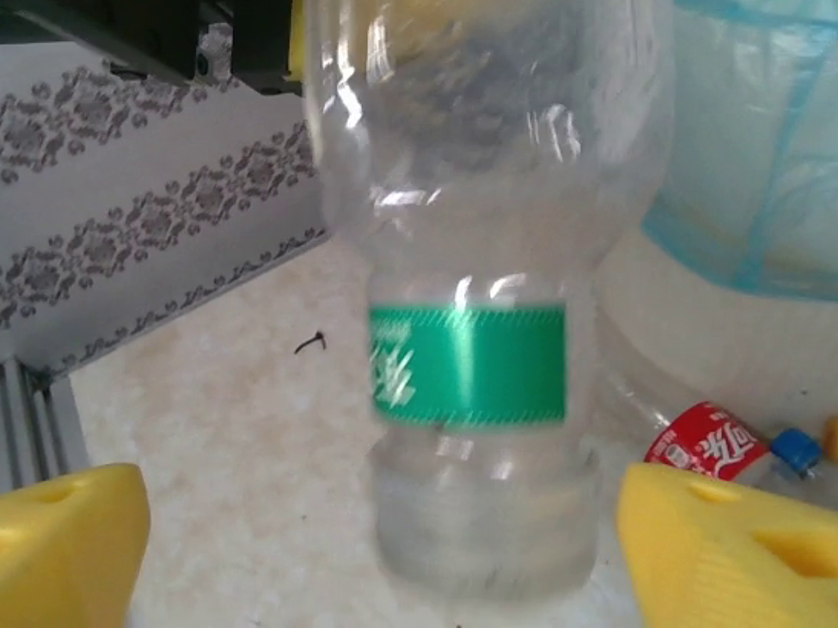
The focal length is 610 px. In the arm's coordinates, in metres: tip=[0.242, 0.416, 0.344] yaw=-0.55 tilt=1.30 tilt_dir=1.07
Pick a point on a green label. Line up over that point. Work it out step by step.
Green label: at (463, 368)
Where the gripper would land: below the picture
Offset right in the picture ≈ 0.015 m
Offset up in the picture ≈ 0.012 m
Picture right, in the arm's axes = (cos(yaw), sin(yaw)) = (cos(-0.55), sin(-0.55)) = (0.853, -0.523)
Picture up, in the arm's axes = (-sin(yaw), cos(yaw)) = (0.523, 0.853)
Move = offset right × picture right + offset up × picture up = 0.015 × (0.853, -0.523) + 0.012 × (0.523, 0.853) = (0.019, 0.002) m
Goal = tip + move = (0.242, 0.416) + (0.019, 0.002) = (0.261, 0.418) m
Distance to move = √(0.019² + 0.002²) = 0.019 m
Lined up to begin with (within 0.02 m)? 0.019 < 0.02, so yes
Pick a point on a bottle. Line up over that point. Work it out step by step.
Bottle: at (477, 218)
Where the gripper would land: below the picture
Offset right in the picture ≈ 0.020 m
Offset up in the picture ≈ 0.029 m
Picture right, in the arm's axes = (cos(yaw), sin(yaw)) = (cos(-0.55), sin(-0.55)) = (0.853, -0.523)
Picture up, in the arm's axes = (-sin(yaw), cos(yaw)) = (0.523, 0.853)
Move = offset right × picture right + offset up × picture up = 0.020 × (0.853, -0.523) + 0.029 × (0.523, 0.853) = (0.032, 0.014) m
Goal = tip + move = (0.242, 0.416) + (0.032, 0.014) = (0.274, 0.430) m
Distance to move = √(0.032² + 0.014²) = 0.035 m
Lined up to begin with (within 0.02 m)? 0.035 ≥ 0.02, so no
